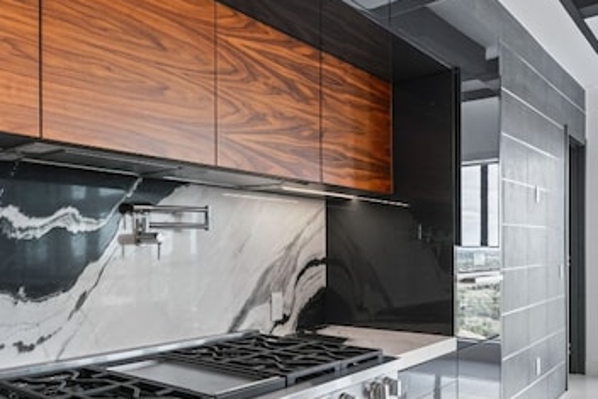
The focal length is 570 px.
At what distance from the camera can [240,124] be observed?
1914 mm

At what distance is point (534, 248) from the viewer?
4438mm

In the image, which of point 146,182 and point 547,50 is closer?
point 146,182

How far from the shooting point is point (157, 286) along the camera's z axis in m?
2.03

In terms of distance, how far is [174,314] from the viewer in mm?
2097

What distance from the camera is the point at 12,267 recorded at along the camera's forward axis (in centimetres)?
157

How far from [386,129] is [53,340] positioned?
6.00 ft

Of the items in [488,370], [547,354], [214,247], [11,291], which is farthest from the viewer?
[547,354]

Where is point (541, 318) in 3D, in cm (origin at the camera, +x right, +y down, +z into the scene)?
(180, 91, 456)

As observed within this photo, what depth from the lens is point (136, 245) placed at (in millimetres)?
1966

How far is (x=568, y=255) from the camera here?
598cm

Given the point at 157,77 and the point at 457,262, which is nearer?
the point at 157,77

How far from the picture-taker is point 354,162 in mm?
2551

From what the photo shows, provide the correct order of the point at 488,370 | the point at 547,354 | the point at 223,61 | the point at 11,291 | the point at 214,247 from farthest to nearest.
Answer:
the point at 547,354
the point at 488,370
the point at 214,247
the point at 223,61
the point at 11,291

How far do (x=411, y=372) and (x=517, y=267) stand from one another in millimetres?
2053

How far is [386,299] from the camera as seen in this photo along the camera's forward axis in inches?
110

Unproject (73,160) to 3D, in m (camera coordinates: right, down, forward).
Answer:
(-0.68, -0.12, 1.65)

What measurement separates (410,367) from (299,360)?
531 mm

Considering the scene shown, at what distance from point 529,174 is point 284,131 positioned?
2.76 m

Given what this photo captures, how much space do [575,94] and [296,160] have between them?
180 inches

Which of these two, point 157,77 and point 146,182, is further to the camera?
point 146,182

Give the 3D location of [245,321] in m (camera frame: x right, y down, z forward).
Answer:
(-0.23, 0.53, 2.42)

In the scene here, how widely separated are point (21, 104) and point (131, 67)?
360 mm
